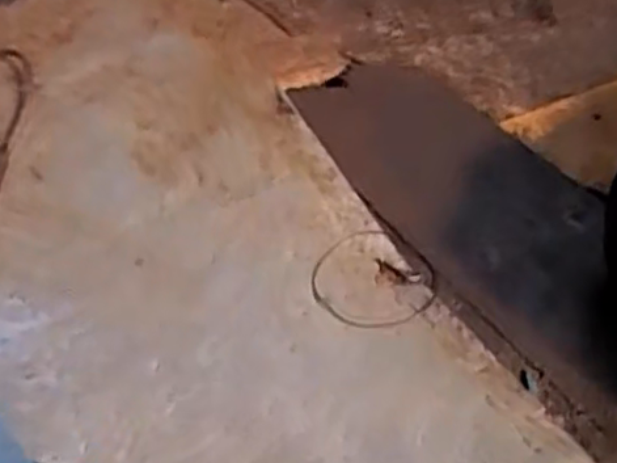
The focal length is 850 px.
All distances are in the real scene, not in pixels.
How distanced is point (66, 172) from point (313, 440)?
0.414 meters

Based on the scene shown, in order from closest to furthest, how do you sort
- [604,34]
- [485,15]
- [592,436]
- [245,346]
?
[592,436] < [245,346] < [604,34] < [485,15]

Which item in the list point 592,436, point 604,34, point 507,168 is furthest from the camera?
point 604,34

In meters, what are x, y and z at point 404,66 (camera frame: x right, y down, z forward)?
(0.125, -0.215, 1.111)

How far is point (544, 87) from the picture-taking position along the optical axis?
111.8cm

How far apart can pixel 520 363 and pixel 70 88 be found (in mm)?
595

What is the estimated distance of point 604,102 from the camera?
105.0 cm

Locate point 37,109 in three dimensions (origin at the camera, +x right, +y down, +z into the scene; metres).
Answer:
(-0.293, -0.133, 0.981)

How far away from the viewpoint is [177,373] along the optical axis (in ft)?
2.430

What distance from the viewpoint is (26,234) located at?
867 mm

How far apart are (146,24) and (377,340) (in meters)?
0.510

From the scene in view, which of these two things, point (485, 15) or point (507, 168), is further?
point (485, 15)

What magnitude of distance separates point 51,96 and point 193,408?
18.03 inches

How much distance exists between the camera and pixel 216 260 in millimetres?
818

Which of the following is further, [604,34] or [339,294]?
[604,34]

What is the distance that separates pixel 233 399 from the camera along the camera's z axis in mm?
703

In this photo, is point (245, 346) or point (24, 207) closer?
point (245, 346)

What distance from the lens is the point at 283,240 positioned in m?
0.817

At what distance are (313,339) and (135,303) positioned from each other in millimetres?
171

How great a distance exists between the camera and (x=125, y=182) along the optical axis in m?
0.888

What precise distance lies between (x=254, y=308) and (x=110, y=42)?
1.393ft

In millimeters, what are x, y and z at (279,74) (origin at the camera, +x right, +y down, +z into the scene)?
(-34, -192, 1060)

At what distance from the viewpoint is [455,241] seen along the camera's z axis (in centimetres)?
89.6
